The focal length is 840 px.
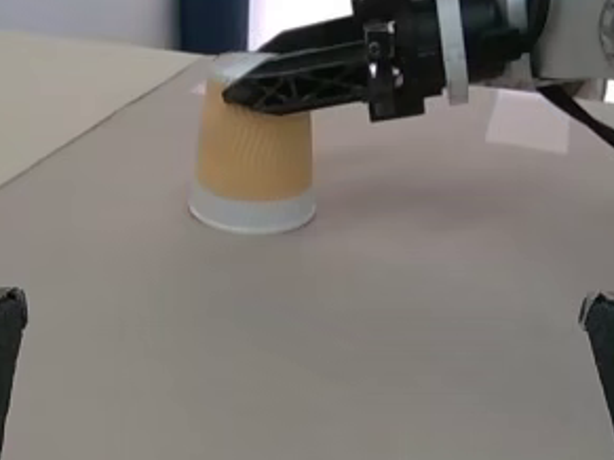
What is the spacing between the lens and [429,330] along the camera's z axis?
0.37 m

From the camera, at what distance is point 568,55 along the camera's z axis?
41.3cm

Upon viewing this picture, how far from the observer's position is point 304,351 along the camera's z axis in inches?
13.59

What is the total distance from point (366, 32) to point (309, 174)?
90 millimetres

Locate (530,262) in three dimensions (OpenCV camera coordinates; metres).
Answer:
(0.110, 0.016, 0.426)

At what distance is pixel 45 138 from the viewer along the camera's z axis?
54.9 centimetres

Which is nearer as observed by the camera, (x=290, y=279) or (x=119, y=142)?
(x=290, y=279)

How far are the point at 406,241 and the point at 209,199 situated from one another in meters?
0.11

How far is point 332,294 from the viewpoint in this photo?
38.8 centimetres

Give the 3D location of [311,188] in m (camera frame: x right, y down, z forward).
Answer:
(0.002, -0.022, 0.463)

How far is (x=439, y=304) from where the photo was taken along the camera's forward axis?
38.5 cm

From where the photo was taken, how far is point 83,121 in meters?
0.58

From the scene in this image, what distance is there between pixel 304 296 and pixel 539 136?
29.1 cm

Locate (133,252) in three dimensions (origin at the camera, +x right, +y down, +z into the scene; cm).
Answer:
(-8.7, 1.1, 41.7)

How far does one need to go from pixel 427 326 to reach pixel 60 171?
25.3 cm

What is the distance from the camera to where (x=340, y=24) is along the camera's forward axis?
1.363ft

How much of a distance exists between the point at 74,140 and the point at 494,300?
0.30 meters

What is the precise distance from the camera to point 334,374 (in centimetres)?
33.3

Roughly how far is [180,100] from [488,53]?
0.960ft
